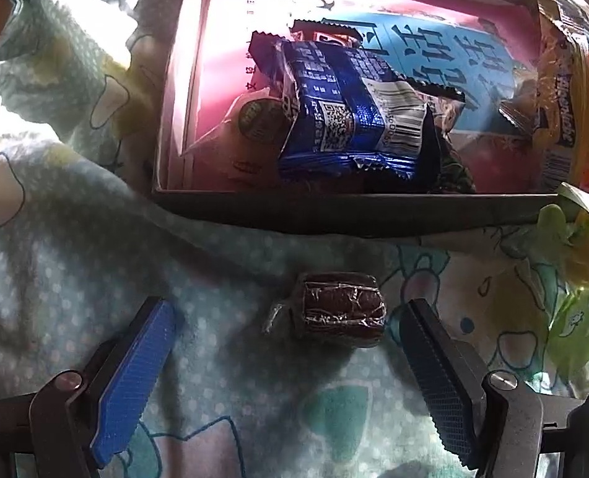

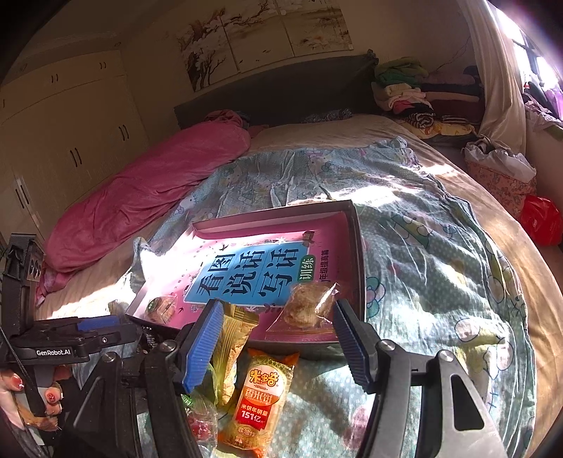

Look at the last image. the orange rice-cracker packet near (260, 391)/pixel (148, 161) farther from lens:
pixel (148, 161)
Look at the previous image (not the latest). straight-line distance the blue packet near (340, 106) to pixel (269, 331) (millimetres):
78
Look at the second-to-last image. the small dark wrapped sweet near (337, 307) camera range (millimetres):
122
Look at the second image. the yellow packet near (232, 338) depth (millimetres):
147
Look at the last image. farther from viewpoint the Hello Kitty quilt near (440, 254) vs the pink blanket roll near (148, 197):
pink blanket roll
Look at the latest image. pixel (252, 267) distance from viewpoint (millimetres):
293
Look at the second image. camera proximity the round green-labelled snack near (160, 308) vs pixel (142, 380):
pixel (142, 380)
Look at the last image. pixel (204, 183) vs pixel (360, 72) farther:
pixel (360, 72)
